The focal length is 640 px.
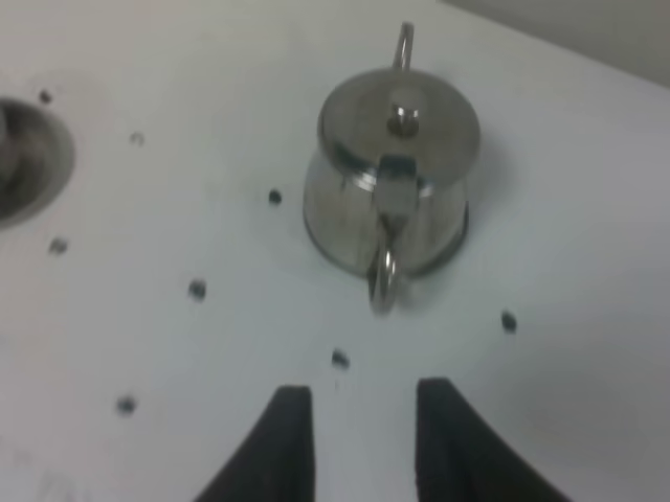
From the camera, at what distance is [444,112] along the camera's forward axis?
28.1 centimetres

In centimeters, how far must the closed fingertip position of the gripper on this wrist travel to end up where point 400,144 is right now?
17.1

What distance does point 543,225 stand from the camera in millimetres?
372

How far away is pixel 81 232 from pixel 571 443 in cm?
28.5

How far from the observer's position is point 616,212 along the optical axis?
0.376 m

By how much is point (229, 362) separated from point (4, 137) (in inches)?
7.09

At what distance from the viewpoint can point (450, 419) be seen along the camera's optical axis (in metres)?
0.099

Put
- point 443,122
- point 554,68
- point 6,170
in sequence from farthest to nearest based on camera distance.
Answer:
point 554,68, point 6,170, point 443,122

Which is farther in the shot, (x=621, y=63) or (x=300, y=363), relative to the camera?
(x=621, y=63)

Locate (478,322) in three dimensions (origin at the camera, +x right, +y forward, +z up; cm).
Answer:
(7.6, 34.5, -3.8)

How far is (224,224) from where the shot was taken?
1.202 ft

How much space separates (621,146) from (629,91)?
1.84 inches

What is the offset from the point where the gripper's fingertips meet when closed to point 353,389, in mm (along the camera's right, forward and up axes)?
(5, 208, -41)

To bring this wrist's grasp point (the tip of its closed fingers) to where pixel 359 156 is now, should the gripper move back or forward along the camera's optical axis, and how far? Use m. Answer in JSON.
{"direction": "forward", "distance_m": 0.152}

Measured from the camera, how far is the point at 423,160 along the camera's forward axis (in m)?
0.272

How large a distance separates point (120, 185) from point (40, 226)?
4.9 cm

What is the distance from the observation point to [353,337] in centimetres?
34.0

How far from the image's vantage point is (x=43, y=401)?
0.322 m

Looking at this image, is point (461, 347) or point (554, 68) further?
point (554, 68)

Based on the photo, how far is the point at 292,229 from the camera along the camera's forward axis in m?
0.366

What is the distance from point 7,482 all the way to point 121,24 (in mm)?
290

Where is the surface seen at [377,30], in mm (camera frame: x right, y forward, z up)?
(27, 433, 150)

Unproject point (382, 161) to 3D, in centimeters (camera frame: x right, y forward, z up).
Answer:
(1.9, 27.0, 3.8)

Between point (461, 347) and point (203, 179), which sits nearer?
point (461, 347)

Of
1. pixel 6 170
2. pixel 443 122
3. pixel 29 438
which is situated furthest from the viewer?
pixel 6 170

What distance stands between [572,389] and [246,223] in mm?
197

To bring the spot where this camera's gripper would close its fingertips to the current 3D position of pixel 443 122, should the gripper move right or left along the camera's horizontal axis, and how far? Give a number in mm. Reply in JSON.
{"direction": "right", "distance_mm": 44}
